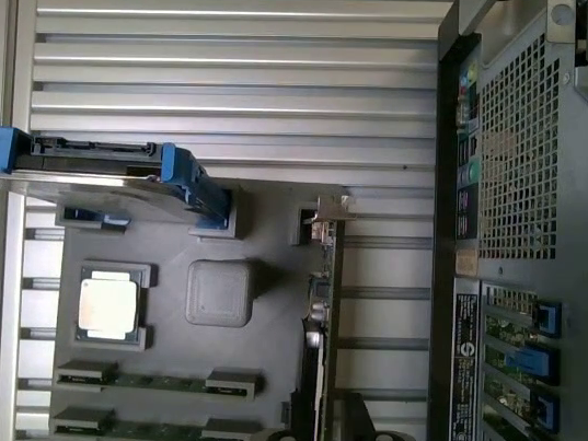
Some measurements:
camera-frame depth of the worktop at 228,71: 0.35 m.
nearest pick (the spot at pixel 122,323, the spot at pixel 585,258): The spot at pixel 585,258.
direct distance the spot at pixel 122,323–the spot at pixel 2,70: 0.23 m.
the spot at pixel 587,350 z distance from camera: 0.16 m.
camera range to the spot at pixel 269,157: 0.35 m.
